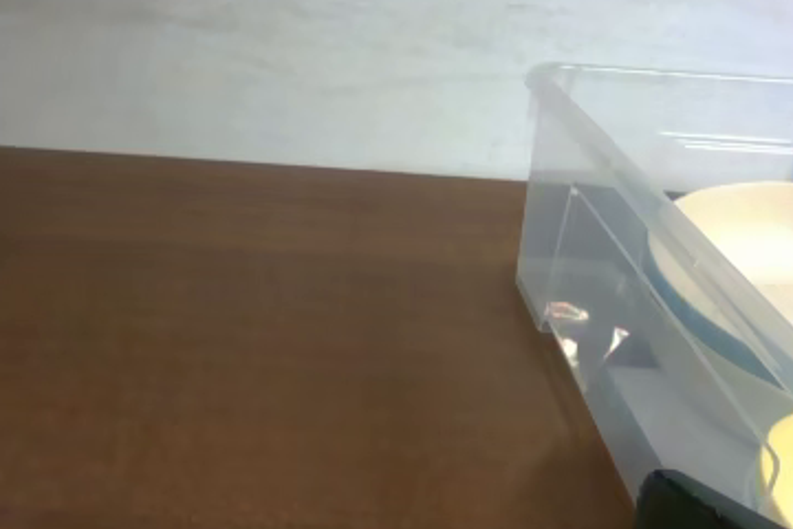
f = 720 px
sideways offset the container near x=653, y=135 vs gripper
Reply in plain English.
In the left-right direction, the container is displaced from the claw by 21.3 cm to the right.
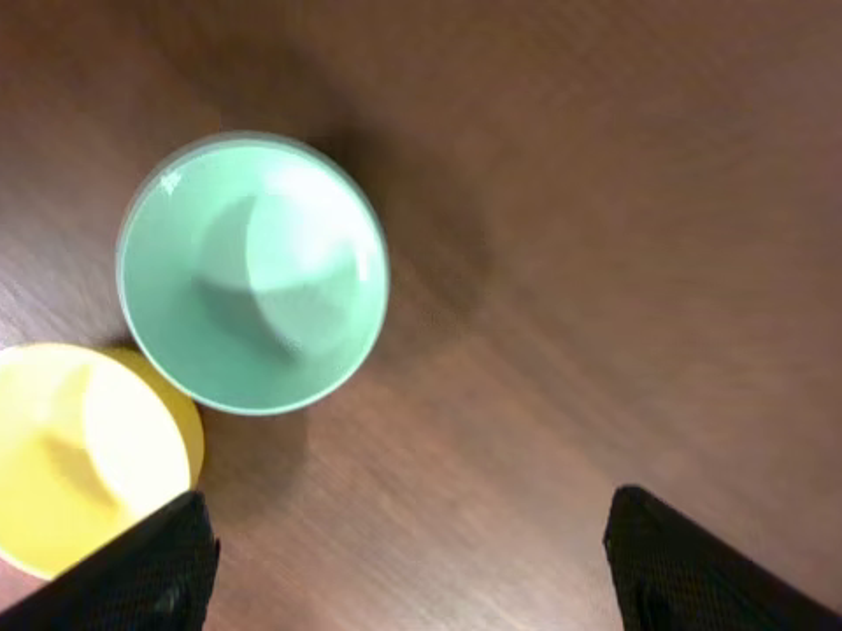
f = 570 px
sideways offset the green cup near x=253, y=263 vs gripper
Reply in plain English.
In the left-right direction, the green cup near x=253, y=263 is displaced from the claw by 8.5 cm to the left.
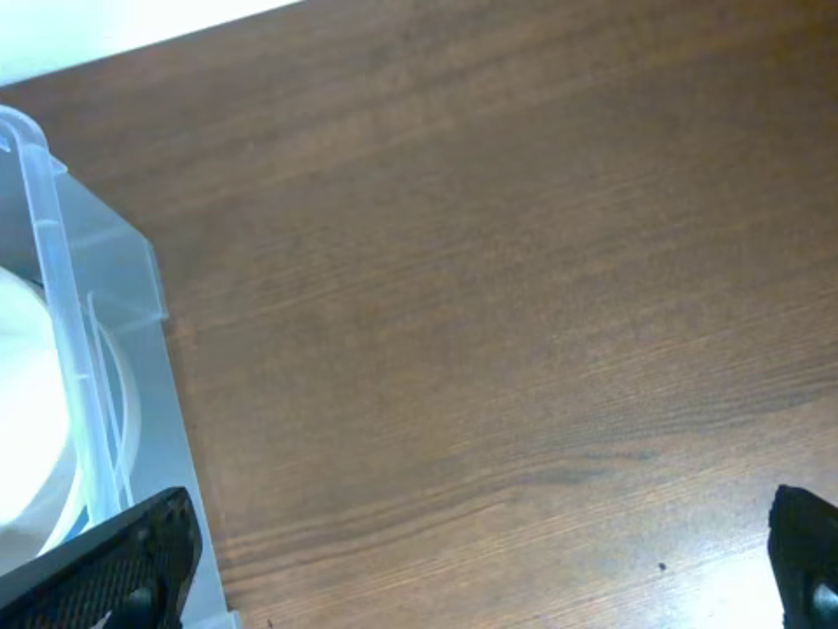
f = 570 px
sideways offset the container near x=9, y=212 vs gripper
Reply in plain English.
In the left-right direction, the container near x=9, y=212 is displaced from the claw by 28.4 cm to the left.
